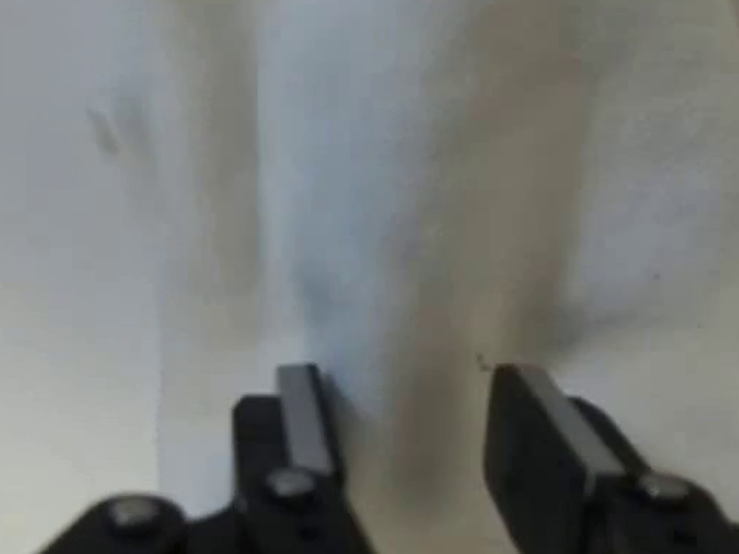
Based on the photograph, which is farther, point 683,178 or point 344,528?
point 683,178

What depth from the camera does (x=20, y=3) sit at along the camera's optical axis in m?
0.21

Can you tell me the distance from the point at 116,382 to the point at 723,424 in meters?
0.12

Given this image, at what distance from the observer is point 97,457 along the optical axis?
234mm

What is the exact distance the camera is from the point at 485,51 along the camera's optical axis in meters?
0.18

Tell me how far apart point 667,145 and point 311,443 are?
84 millimetres

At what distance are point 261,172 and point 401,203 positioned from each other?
0.03m

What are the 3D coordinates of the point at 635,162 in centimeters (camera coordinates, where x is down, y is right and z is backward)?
(-1.9, 4.4, -18.7)

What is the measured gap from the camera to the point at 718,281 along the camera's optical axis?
0.19 metres

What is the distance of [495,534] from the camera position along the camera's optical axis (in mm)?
200

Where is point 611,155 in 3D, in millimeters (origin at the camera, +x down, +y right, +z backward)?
(-20, 40, -187)

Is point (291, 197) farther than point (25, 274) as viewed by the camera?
No

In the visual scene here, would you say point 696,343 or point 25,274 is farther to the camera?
point 25,274

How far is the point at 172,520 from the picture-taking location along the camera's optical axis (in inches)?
4.54

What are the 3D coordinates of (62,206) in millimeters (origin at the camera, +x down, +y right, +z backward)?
(-15, -65, -220)

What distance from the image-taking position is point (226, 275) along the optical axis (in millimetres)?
210

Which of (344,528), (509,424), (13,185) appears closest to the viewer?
(344,528)

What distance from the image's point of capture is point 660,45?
18.4 centimetres

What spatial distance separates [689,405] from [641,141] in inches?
1.83

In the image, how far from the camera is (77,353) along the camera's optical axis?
228mm

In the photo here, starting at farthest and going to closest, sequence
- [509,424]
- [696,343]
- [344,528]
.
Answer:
1. [696,343]
2. [509,424]
3. [344,528]

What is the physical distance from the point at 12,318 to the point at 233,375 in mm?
54

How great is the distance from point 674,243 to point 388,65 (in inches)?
2.24
